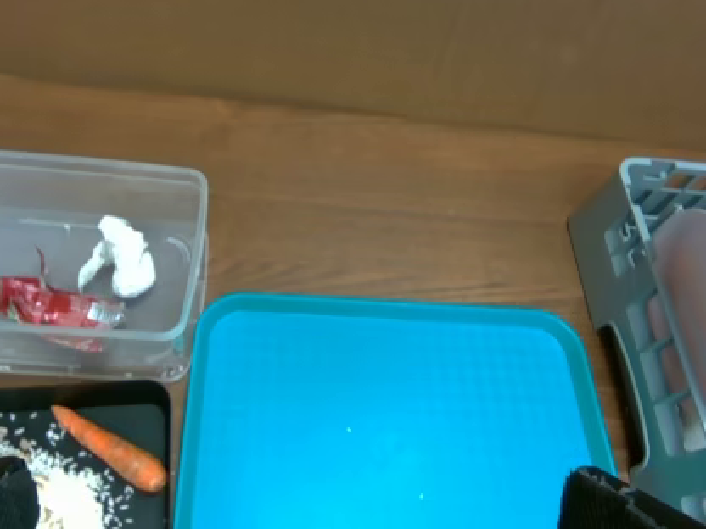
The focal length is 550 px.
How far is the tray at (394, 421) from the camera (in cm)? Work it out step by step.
Real size ≈ 41.4 cm
Edges: (183, 442), (614, 463)
Size in pixels = √((614 − 183)² + (463 − 442)²) = 432 px
Distance = focal length × real size ÷ size in pixels = 550 × 41.4 ÷ 432 = 52.7 cm
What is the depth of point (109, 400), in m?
0.52
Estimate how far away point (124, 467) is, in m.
0.48
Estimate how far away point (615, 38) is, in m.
0.64
